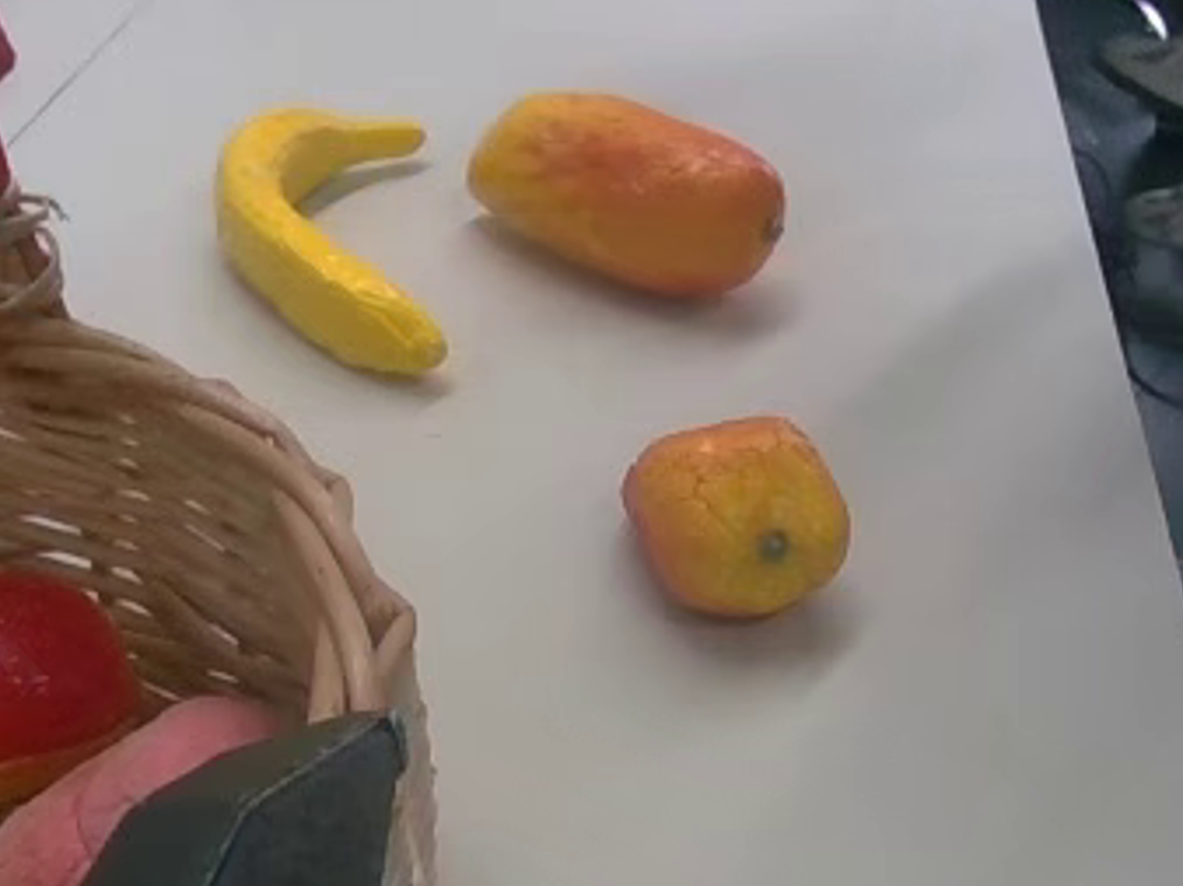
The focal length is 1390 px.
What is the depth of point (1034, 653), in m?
0.360
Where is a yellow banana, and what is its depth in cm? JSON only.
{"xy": [344, 306], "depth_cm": 41.1}
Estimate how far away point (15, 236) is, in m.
0.228
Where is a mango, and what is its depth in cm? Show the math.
Position in the image: (638, 194)
Endpoints: (598, 270), (657, 113)
Size in the image = sqrt((657 - 598)^2 + (270 - 113)^2) = 168 px
Actual size ≈ 5.3 cm
Distance = focal length * actual size / size in the image = 1390 * 5.3 / 168 = 43.9 cm
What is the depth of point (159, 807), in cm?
7.8
